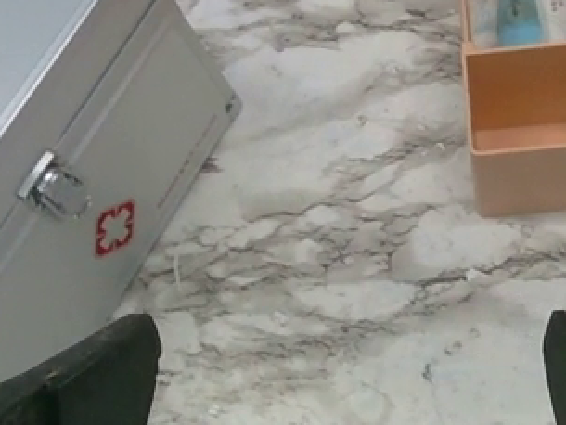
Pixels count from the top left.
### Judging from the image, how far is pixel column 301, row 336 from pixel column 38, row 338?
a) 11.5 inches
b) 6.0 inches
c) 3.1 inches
b

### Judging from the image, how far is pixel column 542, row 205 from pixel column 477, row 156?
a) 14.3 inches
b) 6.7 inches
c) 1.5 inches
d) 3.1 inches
d

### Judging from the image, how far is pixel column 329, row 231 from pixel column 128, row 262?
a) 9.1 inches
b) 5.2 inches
b

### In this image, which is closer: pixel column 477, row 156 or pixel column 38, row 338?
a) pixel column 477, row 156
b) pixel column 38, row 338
a

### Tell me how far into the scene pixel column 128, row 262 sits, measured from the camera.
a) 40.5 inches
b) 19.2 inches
b

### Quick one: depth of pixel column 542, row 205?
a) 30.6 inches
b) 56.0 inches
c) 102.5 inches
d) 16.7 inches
d

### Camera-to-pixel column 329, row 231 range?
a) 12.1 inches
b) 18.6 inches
b

